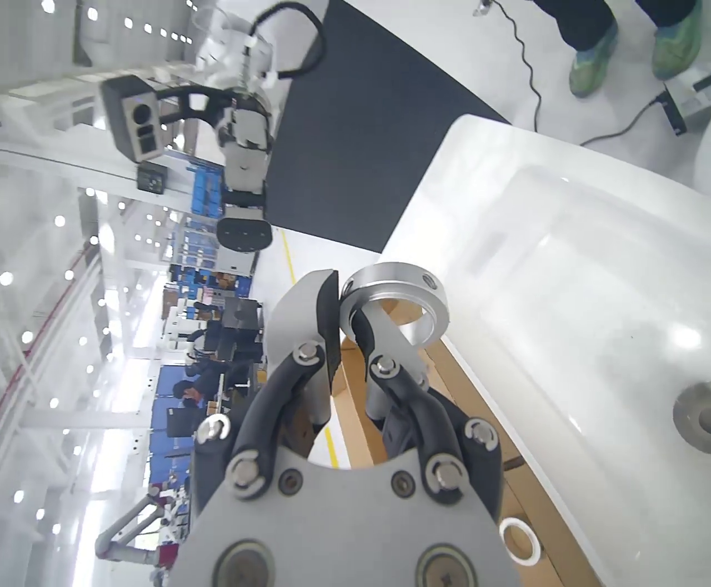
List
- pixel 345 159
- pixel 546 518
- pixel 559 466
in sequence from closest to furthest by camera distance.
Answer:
pixel 546 518
pixel 559 466
pixel 345 159

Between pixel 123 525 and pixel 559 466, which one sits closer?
pixel 559 466

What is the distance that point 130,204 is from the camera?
19.261 feet

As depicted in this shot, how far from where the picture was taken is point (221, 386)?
298.7cm

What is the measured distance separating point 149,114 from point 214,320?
4.828 meters

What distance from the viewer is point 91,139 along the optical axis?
4.595 meters

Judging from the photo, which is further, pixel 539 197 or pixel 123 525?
pixel 123 525

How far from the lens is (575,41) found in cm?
76.1

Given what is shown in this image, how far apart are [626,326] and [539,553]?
25.1cm

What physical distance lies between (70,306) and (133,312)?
122.9cm

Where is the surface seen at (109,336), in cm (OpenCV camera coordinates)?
(-580.3, 95.9, 621.8)

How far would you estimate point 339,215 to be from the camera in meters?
1.135

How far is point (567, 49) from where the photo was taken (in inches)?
36.65

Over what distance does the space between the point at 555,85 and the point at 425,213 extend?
106.7 centimetres

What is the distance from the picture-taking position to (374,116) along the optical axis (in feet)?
2.982

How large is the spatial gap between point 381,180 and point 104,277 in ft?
25.547

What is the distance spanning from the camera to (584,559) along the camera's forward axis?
218 millimetres

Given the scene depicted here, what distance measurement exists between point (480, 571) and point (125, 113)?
33.4cm

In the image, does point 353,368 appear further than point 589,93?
No

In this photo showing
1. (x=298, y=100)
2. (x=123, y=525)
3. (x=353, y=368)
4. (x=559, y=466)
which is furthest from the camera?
(x=123, y=525)

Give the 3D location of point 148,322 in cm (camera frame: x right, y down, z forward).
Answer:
(-489.5, 61.2, 638.1)

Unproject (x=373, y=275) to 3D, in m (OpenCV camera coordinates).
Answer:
(0.012, -0.010, 0.120)

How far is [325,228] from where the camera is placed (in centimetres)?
116.5
